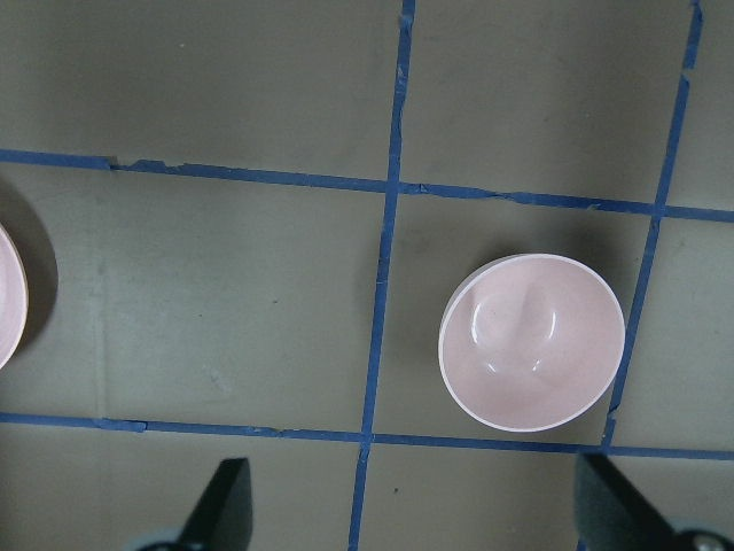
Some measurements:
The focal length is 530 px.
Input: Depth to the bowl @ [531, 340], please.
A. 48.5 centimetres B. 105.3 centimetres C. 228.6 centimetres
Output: A.
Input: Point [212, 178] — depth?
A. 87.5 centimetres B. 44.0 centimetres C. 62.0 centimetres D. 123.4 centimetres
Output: B.
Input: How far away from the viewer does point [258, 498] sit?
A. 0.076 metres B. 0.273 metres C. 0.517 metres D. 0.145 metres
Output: C.
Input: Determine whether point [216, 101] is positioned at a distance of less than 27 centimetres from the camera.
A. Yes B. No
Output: B.
